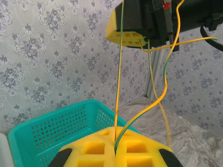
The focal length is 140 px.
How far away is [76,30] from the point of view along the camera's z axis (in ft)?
1.25

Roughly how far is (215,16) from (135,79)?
1.728ft

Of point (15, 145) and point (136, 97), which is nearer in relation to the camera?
point (15, 145)

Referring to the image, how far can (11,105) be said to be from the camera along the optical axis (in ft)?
1.12

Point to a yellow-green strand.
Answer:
[118,87]

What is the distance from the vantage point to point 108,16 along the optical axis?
17.12 inches

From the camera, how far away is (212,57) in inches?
20.75

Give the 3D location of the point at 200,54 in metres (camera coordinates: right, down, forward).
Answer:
(0.358, -0.121, 0.554)

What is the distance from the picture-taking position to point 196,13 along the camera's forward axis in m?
0.15

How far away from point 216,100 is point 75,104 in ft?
1.82

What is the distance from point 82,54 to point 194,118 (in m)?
0.58

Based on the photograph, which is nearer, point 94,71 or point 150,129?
point 94,71

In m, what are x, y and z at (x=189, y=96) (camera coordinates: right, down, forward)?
(0.353, 0.058, 0.626)

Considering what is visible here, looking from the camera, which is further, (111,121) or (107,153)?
(111,121)

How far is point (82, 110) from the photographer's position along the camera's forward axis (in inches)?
18.13

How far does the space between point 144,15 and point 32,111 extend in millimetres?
380

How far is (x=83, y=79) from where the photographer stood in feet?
1.51

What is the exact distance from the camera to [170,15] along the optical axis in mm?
141
